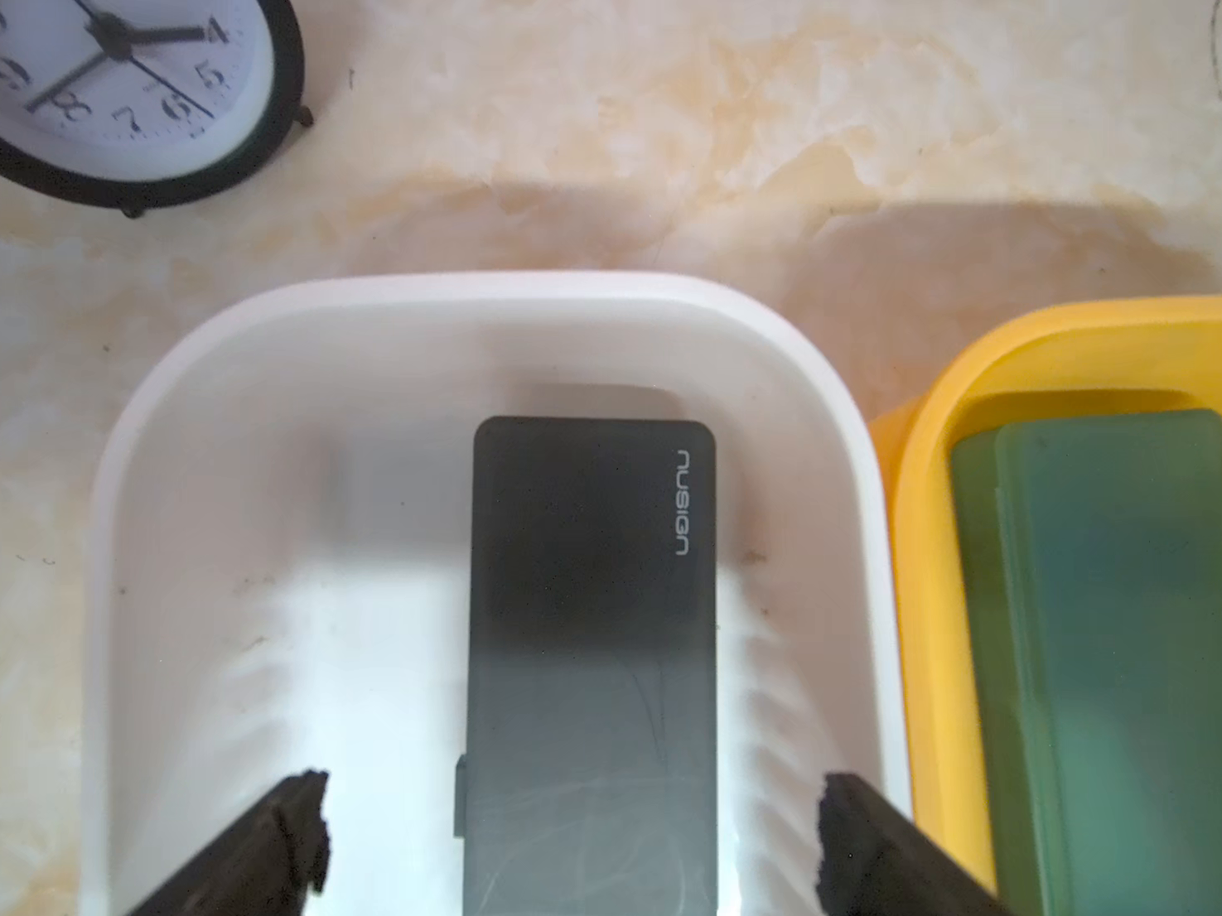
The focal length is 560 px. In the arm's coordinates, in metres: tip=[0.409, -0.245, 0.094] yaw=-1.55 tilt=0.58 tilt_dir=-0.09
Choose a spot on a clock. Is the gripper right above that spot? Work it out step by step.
Clock: at (108, 83)
Where the gripper would land: (553, 717)
Gap right in the image ≈ -0.116 m
Gap up in the image ≈ 0.153 m
Image right, in the arm's axes = (cos(yaw), sin(yaw)) = (cos(-1.55), sin(-1.55)) = (0.021, -1.000)
Image up, in the arm's axes = (-sin(yaw), cos(yaw)) = (1.000, 0.021)
Move = gap right × image right + gap up × image up = -0.116 × (0.021, -1.000) + 0.153 × (1.000, 0.021) = (0.151, 0.119) m
New position = tip + move = (0.409, -0.245) + (0.151, 0.119) = (0.560, -0.126) m
Distance to move = √(0.151² + 0.119²) = 0.192 m
Lined up (within 0.02 m)? 0.192 ≥ 0.02, so no
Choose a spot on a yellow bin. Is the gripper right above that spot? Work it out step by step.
Yellow bin: at (916, 516)
Where the gripper would land: (553, 717)
Gap right in the image ≈ 0.075 m
Gap up in the image ≈ 0.047 m
Image right, in the arm's axes = (cos(yaw), sin(yaw)) = (cos(-1.55), sin(-1.55)) = (0.021, -1.000)
Image up, in the arm's axes = (-sin(yaw), cos(yaw)) = (1.000, 0.021)
Move = gap right × image right + gap up × image up = 0.075 × (0.021, -1.000) + 0.047 × (1.000, 0.021) = (0.049, -0.074) m
New position = tip + move = (0.409, -0.245) + (0.049, -0.074) = (0.458, -0.319) m
Distance to move = √(0.049² + (-0.074)²) = 0.089 m
Lined up (within 0.02 m)? 0.089 ≥ 0.02, so no
